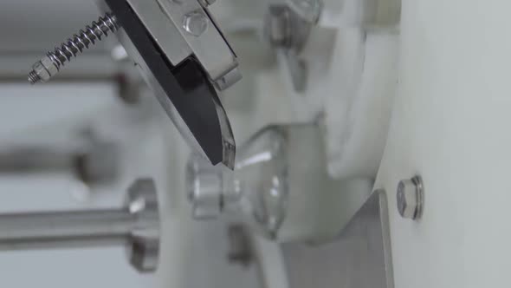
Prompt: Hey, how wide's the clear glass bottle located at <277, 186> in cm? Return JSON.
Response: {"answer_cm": 4.2}

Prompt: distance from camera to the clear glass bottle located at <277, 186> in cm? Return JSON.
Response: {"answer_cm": 41.2}

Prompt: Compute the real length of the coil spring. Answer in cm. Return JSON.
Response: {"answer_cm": 2.3}

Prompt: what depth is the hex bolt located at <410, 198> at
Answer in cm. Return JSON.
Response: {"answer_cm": 32.0}

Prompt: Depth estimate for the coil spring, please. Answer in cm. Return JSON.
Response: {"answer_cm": 33.6}

